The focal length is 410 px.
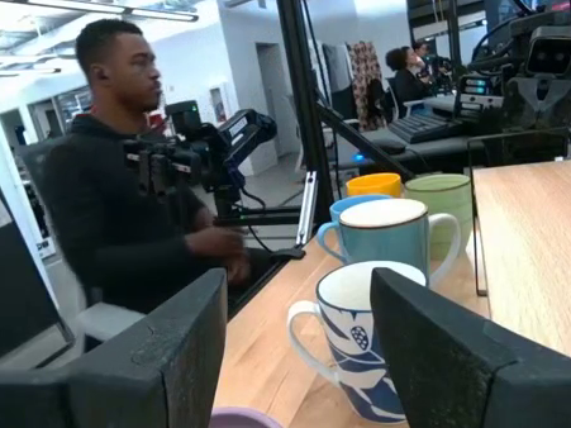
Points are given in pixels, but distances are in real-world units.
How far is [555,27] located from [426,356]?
55.8cm

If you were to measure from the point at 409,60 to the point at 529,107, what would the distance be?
4.684 meters

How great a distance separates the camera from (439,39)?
4953 mm

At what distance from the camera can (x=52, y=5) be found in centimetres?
416.1

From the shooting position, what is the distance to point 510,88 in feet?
1.632

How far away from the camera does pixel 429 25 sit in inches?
194.00

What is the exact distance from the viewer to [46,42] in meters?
4.440

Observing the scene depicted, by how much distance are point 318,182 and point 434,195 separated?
0.295 meters

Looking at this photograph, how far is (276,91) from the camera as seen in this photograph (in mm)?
5500

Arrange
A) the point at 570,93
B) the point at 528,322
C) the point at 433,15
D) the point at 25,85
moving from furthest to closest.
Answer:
the point at 433,15, the point at 25,85, the point at 570,93, the point at 528,322

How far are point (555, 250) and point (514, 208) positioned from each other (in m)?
0.076

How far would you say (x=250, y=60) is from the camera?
5.207m

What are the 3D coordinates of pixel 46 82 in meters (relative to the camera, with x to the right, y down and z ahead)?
(-2.689, -1.472, 4.477)

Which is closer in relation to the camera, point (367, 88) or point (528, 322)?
point (528, 322)

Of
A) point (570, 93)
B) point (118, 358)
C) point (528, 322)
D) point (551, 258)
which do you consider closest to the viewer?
point (118, 358)

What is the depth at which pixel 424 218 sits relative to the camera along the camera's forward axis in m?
0.433

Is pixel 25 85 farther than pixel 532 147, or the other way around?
pixel 25 85

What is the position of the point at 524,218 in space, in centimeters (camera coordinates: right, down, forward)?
(16.3, 0.3, 28.8)

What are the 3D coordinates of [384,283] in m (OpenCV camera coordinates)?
(0.023, 0.016, 0.097)

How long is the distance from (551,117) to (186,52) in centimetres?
501.8

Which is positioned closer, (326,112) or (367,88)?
(326,112)

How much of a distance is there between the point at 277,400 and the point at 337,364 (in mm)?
84

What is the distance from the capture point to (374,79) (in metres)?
5.144
